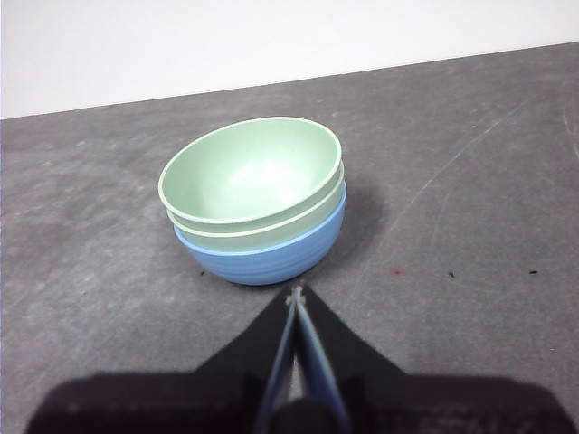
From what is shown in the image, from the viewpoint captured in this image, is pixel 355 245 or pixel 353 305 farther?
pixel 355 245

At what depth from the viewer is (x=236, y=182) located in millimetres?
362

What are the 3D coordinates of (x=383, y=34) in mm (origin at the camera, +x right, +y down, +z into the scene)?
(145, -304, 687)

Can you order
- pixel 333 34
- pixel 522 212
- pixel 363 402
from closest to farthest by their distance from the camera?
1. pixel 363 402
2. pixel 522 212
3. pixel 333 34

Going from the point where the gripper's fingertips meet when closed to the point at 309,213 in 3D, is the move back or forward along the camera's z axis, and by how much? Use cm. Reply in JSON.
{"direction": "forward", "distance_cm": 12.9}

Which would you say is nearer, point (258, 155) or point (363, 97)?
point (258, 155)

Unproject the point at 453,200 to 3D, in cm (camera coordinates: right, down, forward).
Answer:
(13.9, -1.4, 36.1)

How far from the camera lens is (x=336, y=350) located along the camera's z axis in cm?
8.8

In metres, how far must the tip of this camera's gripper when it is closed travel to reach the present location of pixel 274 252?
0.131

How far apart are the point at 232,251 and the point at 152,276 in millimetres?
121

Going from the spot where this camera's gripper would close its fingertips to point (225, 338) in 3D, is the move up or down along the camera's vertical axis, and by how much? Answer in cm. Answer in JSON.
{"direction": "down", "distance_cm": 5.8}

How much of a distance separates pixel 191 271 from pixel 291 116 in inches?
13.25

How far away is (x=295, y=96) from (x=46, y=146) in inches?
16.80

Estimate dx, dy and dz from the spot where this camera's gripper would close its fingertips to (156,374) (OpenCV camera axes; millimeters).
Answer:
(-20, -3, -76)

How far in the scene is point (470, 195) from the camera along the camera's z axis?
362 millimetres

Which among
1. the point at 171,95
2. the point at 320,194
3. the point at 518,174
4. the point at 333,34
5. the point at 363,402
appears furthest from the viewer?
the point at 171,95

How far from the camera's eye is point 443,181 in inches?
15.33

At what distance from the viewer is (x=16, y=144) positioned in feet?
2.399

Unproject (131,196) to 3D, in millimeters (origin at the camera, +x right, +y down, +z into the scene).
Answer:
(-193, -22, 478)

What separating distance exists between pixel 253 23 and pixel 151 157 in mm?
316

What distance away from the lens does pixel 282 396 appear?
0.334 ft

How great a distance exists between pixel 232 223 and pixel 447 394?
20.3 cm

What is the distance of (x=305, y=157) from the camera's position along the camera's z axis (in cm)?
34.0

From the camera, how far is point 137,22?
29.01 inches

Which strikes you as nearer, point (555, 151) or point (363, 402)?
point (363, 402)

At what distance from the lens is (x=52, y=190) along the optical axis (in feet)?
1.752

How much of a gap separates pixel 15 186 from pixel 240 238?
47.6 cm
